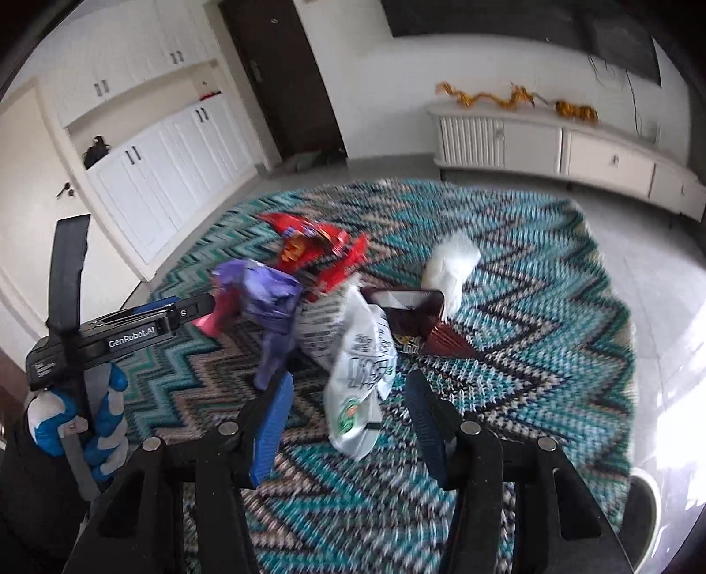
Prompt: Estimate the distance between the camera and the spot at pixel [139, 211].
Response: Approximately 1352 mm

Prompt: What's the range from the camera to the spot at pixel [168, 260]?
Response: Approximately 1653 mm

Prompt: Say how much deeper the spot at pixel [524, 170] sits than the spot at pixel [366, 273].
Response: Approximately 719 mm

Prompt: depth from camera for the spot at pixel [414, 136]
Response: Approximately 1294 mm

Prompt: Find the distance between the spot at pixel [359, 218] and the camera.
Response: Approximately 303 mm

